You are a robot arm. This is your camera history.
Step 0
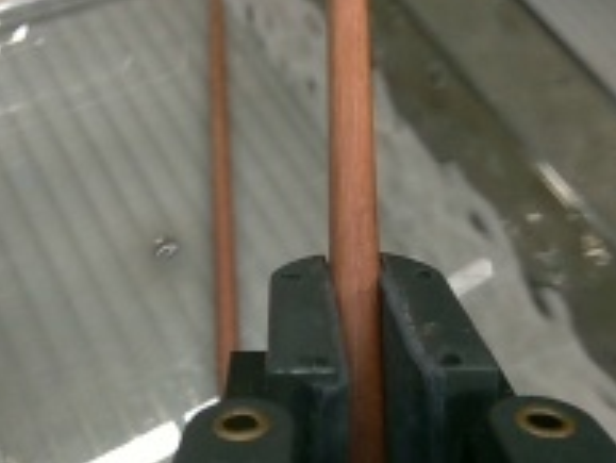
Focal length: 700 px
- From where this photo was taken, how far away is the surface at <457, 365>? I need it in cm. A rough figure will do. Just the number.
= 8
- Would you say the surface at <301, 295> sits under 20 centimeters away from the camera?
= yes
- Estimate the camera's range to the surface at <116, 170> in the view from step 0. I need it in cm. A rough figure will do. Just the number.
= 24
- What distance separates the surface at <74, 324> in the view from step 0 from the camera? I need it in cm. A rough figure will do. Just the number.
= 21
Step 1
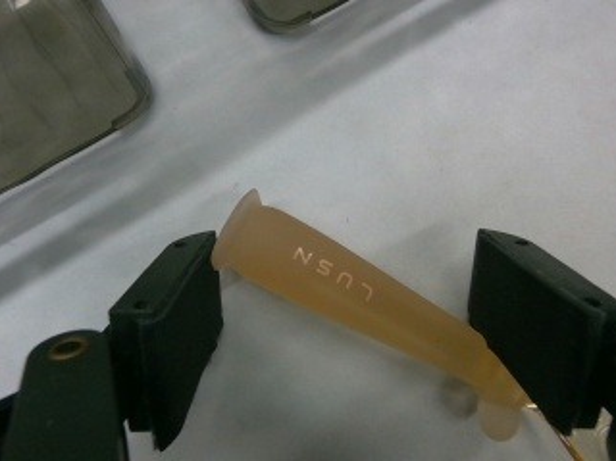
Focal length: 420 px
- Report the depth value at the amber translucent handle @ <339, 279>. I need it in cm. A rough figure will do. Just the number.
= 9
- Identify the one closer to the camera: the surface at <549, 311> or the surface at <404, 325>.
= surface at <549, 311>
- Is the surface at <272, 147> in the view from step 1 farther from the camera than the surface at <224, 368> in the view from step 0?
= no
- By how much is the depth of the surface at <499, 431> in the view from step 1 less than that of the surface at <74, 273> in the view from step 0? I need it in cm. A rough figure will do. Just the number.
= 12
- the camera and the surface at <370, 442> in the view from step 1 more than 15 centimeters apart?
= no
